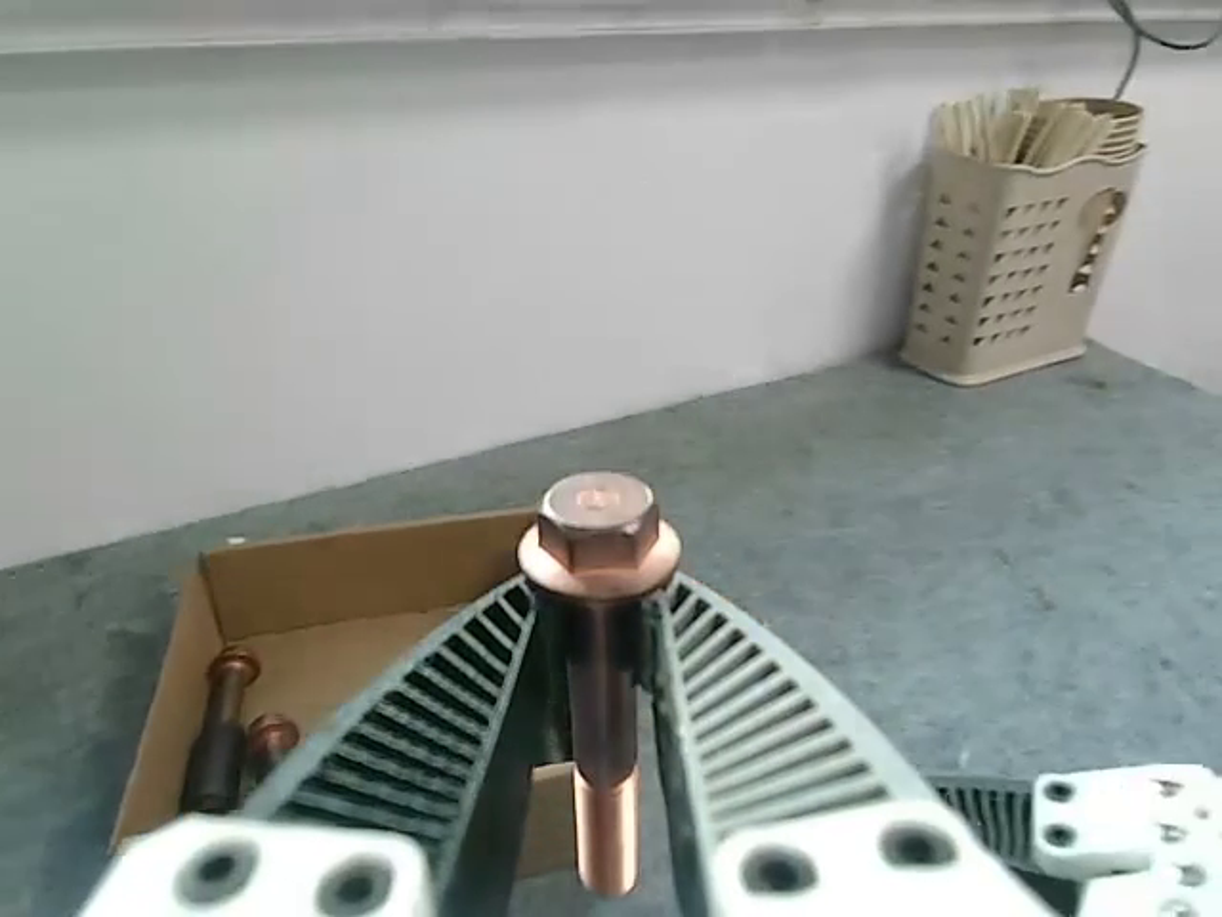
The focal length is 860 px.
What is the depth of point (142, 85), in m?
0.373
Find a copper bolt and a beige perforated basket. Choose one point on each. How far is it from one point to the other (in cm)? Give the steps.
Copper bolt: at (602, 709), depth ≈ 12.1 cm
Beige perforated basket: at (1022, 237), depth ≈ 58.5 cm
Difference across the image ≈ 33.5 cm
Depth difference = 58.5 - 12.1 = 46.4 cm
Straight-line distance = √(difference across the image² + depth difference²) = √(33.5² + 46.4²) = 57.2 cm
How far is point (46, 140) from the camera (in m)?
0.366
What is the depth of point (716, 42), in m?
0.490
